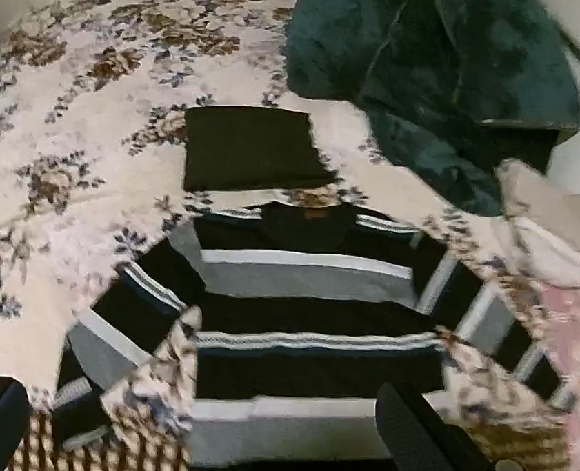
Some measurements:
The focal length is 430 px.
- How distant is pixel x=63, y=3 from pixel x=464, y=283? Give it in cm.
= 171.2
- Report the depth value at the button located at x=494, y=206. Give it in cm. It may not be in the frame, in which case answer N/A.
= N/A
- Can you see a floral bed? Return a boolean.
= True
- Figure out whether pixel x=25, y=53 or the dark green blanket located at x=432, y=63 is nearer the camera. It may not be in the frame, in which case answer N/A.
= dark green blanket located at x=432, y=63
